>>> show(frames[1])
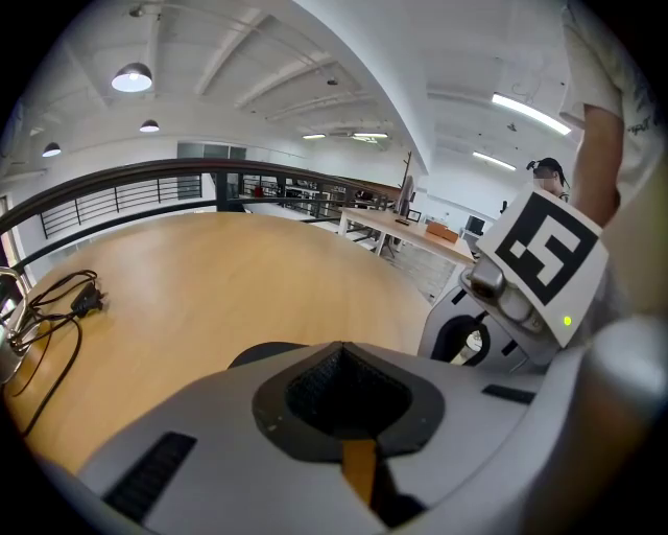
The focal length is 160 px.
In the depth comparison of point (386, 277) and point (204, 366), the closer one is point (204, 366).
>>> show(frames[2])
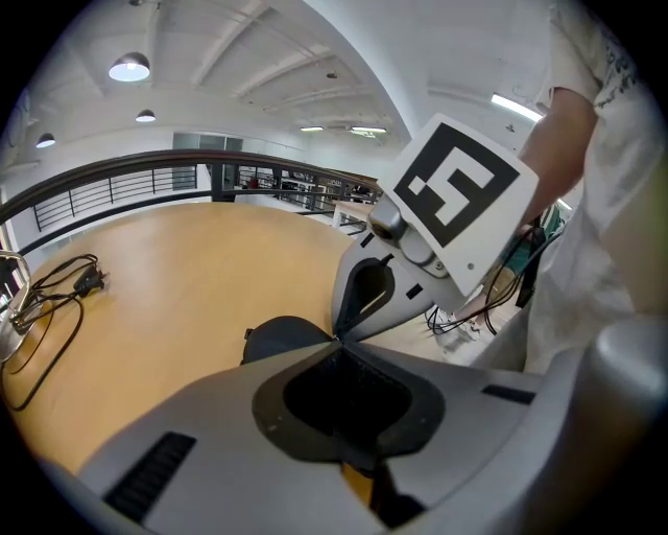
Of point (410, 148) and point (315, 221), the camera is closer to point (410, 148).
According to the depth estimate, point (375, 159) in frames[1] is 16.3 ft from the camera.
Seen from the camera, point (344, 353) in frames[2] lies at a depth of 0.3 ft.
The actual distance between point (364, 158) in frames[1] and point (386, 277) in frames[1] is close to 20.6 ft.
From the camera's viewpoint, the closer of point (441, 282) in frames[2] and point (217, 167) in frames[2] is point (441, 282) in frames[2].
